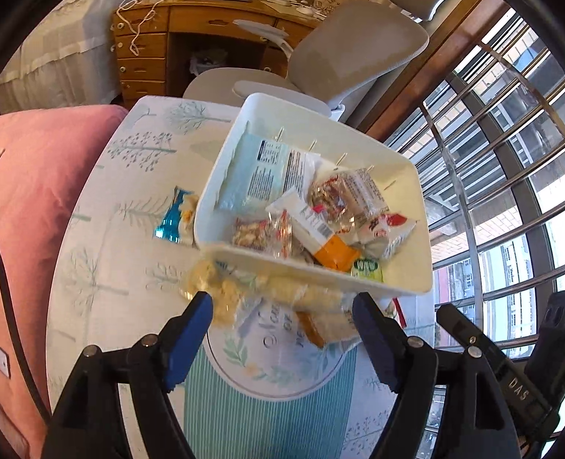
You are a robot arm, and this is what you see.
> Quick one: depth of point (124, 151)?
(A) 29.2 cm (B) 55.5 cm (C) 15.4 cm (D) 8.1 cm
A
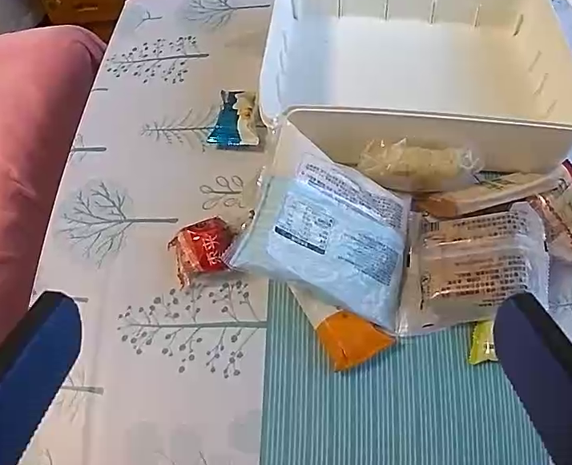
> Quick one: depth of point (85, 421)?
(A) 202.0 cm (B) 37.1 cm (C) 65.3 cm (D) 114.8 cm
B
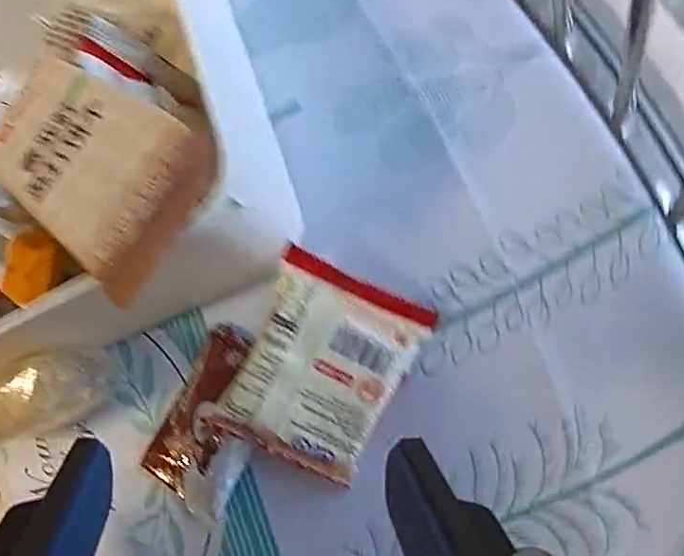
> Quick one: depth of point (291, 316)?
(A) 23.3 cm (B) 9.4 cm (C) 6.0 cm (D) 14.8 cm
A
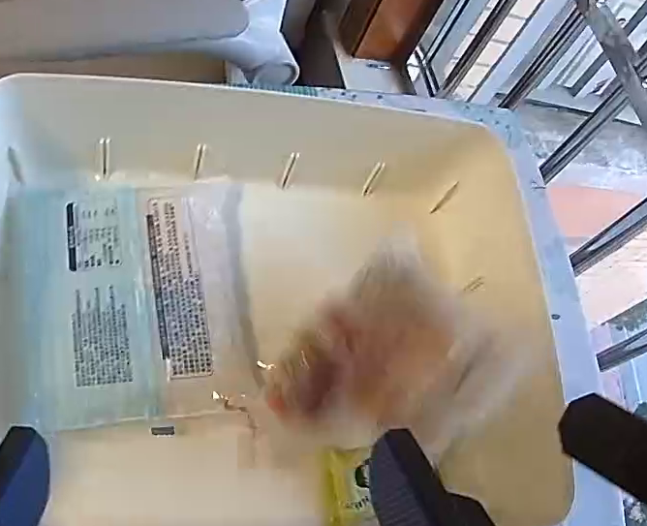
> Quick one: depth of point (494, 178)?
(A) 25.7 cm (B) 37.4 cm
B
